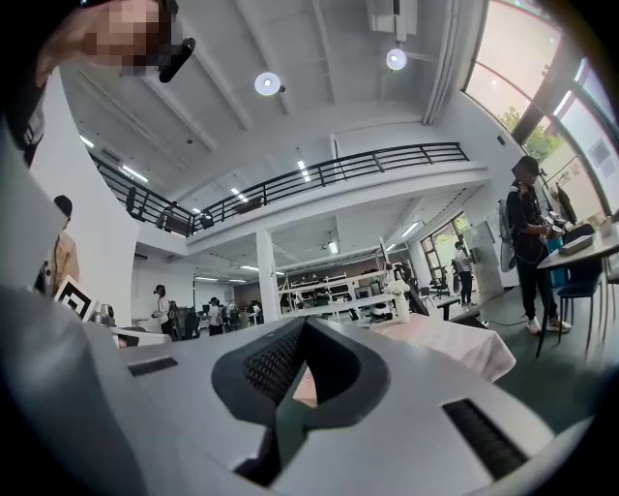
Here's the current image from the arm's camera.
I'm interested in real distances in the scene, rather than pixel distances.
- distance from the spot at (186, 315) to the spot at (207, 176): 4616mm.
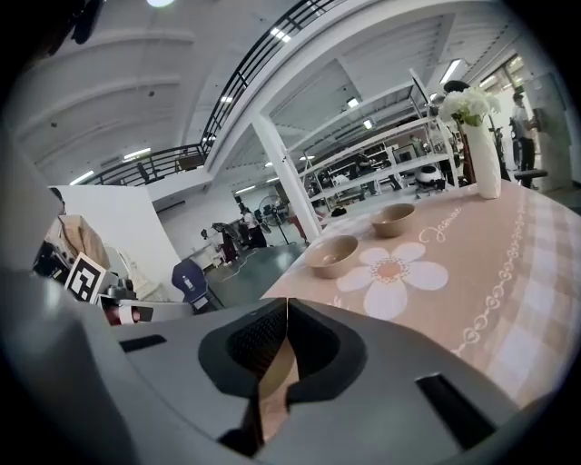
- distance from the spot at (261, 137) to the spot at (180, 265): 2281mm.
